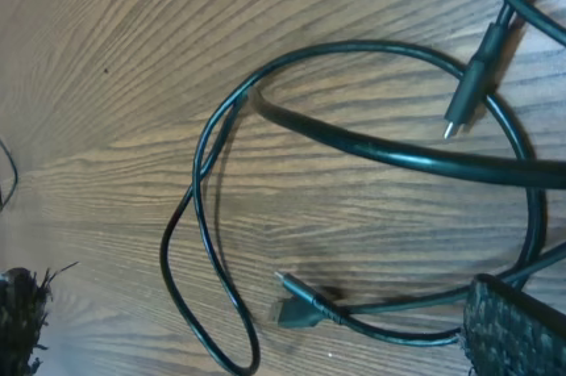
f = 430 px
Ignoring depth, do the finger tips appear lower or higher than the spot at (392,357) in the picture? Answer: higher
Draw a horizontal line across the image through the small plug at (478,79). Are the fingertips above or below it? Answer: below
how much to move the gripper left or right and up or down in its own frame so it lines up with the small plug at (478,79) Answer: right: 7.2cm and up: 3.0cm
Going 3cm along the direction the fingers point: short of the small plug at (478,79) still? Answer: yes
